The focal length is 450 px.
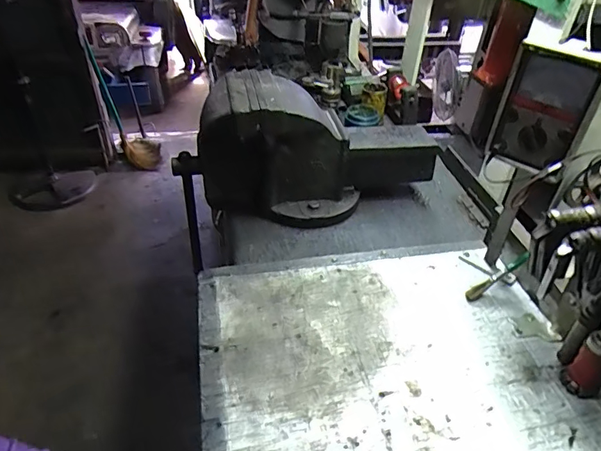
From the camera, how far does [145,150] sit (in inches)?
108.52

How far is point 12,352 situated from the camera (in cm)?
178.0

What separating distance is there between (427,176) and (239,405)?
2.287ft

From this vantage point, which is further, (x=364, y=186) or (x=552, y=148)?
(x=364, y=186)

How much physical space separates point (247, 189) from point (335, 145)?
223mm

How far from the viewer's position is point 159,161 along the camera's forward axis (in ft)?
8.95

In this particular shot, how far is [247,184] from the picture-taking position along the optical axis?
1.00m

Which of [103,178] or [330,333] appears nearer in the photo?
[330,333]

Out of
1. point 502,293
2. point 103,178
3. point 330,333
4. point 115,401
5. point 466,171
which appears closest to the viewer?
point 330,333

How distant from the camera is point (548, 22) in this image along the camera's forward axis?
3.206 ft

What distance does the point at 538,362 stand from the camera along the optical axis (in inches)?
27.62

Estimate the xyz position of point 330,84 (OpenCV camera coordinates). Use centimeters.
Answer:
(10.0, -47.4, 152.3)

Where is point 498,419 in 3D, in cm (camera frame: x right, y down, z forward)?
(27.5, 27.0, 63.1)

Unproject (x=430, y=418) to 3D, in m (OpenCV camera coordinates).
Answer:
(0.180, 0.266, 0.627)

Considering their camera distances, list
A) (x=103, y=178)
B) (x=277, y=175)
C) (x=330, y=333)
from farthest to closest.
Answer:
1. (x=103, y=178)
2. (x=277, y=175)
3. (x=330, y=333)

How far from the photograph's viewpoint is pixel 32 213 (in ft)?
7.62

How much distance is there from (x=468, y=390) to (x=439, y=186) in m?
0.59

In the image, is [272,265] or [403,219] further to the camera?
[403,219]

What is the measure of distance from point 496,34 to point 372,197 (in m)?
0.69

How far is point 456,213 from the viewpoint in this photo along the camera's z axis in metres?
1.07

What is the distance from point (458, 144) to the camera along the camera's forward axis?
5.772 feet

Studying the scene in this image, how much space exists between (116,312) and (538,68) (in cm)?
174.2

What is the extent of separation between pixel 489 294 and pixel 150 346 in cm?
136.6
